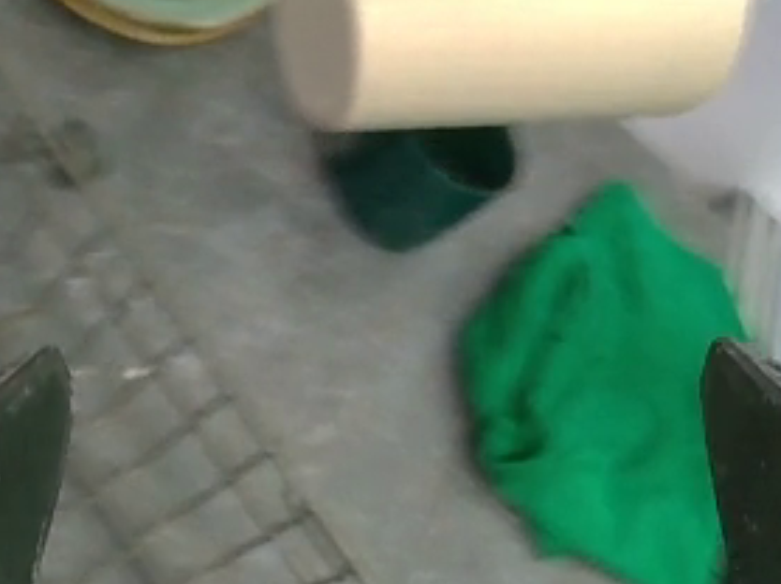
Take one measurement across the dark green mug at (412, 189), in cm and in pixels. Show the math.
Actual size: about 10.6 cm
Edge pixels: (337, 196), (511, 181)
Apparent size = sqrt((511 - 337)^2 + (196 - 181)^2) = 175 px
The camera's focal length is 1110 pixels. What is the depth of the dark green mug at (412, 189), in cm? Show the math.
Depth = focal length * actual size / apparent size = 1110 * 10.6 / 175 = 67.2 cm
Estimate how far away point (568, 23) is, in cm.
32.3
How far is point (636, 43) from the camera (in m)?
0.334
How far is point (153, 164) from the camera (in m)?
0.613
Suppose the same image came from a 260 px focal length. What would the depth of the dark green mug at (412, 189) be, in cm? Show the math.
Depth = focal length * actual size / apparent size = 260 * 10.6 / 175 = 15.7 cm
